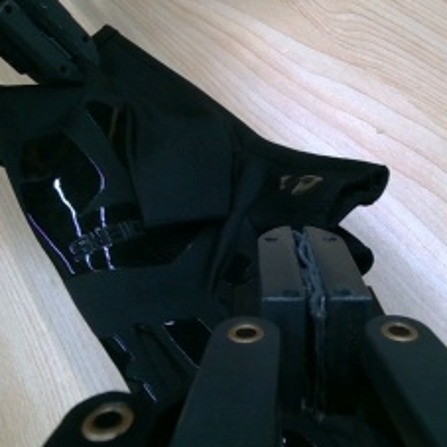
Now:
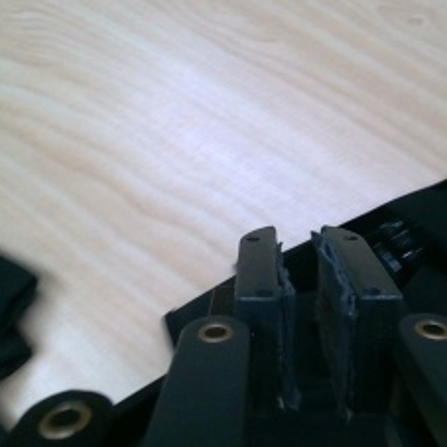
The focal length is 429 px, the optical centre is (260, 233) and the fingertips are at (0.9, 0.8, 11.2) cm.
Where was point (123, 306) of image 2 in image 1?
out of view
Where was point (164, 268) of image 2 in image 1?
out of view
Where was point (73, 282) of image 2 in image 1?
[403, 285]
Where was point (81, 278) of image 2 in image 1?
[412, 283]
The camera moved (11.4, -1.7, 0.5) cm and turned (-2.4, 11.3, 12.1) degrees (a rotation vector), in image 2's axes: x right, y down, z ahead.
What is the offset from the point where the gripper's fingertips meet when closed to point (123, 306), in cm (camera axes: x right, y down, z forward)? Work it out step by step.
Same point in image 1: out of view, so can't triangulate
Estimated depth ≈ 19.1 cm
Right of the camera = (x − centre x) × depth ÷ focal length = (123 − 260) × 19.1 ÷ 429 = -6.1 cm
Down from the camera = (y − centre y) × depth ÷ focal length = (306 − 233) × 19.1 ÷ 429 = 3.3 cm
Offset = (right, down, depth) − fingertips = (-6.1, 3.3, 19.1) − (0.9, 0.8, 11.2) = (-7.0, 2.5, 7.9) cm
Would the fingertips close on that exact spot? no
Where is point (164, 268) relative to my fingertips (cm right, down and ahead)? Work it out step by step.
Same point in image 1: out of view, so can't triangulate
Estimated depth ≈ 19.8 cm
Right of the camera = (x − centre x) × depth ÷ focal length = (164 − 260) × 19.8 ÷ 429 = -4.4 cm
Down from the camera = (y − centre y) × depth ÷ focal length = (268 − 233) × 19.8 ÷ 429 = 1.6 cm
Offset = (right, down, depth) − fingertips = (-4.4, 1.6, 19.8) − (0.9, 0.8, 11.2) = (-5.3, 0.8, 8.6) cm
Would the fingertips close on that exact spot? no
